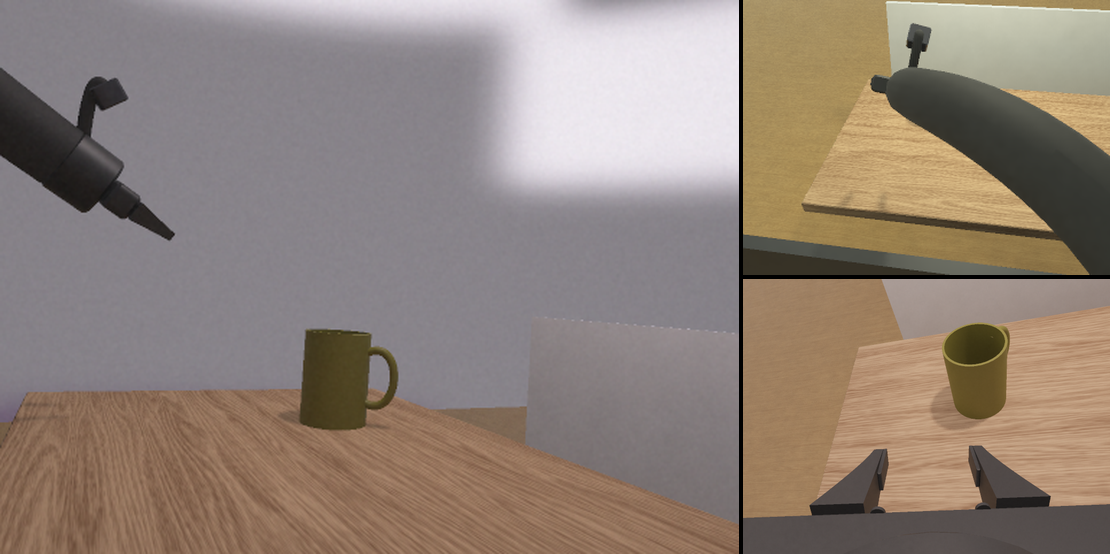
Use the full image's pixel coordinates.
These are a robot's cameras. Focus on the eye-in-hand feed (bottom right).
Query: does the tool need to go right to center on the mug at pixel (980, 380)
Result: Yes.
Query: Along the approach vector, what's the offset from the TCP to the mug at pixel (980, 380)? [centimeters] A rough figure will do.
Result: About 19 centimeters, forward only.
